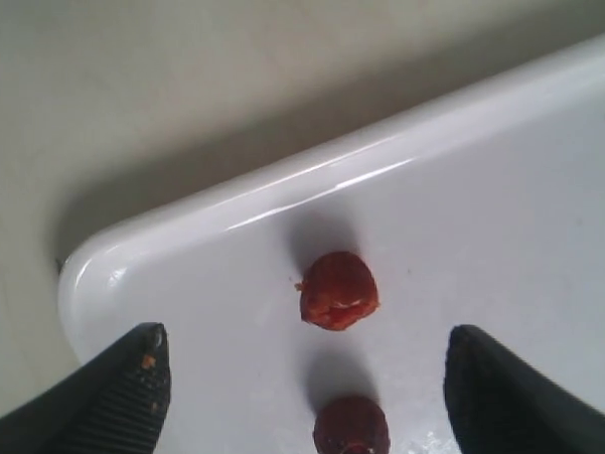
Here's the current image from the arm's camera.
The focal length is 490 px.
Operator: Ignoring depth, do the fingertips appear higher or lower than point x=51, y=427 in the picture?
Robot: In the picture, the fingertips appear higher than point x=51, y=427.
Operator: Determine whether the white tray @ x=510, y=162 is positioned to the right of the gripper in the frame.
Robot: Yes
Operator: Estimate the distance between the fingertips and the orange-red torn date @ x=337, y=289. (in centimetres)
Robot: approx 4.4 centimetres
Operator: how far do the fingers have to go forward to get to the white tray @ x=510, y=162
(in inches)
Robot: I'd say 2.6 inches.
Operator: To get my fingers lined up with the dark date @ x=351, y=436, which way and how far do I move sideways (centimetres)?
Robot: Best guess: 1.7 centimetres right.
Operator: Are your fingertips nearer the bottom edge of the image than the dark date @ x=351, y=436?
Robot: No.
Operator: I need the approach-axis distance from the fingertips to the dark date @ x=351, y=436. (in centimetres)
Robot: Approx. 3.9 centimetres.
